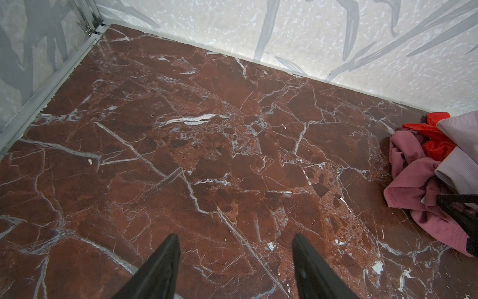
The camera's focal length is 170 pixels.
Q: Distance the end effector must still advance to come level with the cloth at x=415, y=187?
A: approx. 16.7 cm
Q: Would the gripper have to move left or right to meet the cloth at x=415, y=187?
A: right
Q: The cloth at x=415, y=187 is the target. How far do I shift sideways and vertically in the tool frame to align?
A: 31.3 cm to the right, then 9.9 cm down
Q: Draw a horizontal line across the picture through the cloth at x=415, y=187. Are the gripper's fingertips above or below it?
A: below
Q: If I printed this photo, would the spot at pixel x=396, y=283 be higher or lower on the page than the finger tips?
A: lower
